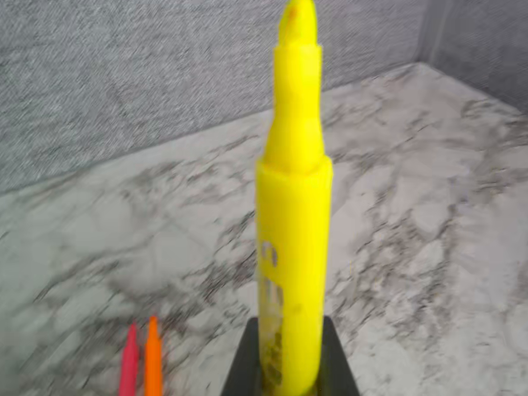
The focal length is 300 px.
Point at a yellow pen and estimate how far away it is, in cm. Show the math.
Pixel: (294, 165)
Endpoints: (256, 206), (329, 206)
Size in the image = 329 - 256 = 73 px
Real size ≈ 1.4 cm
Distance = focal length · real size / size in the image = 300 · 1.4 / 73 = 5.8 cm
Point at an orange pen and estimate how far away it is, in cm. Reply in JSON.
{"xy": [152, 345], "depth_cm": 29.8}
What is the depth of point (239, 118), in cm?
60.4
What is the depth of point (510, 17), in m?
0.663
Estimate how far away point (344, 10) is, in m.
0.671
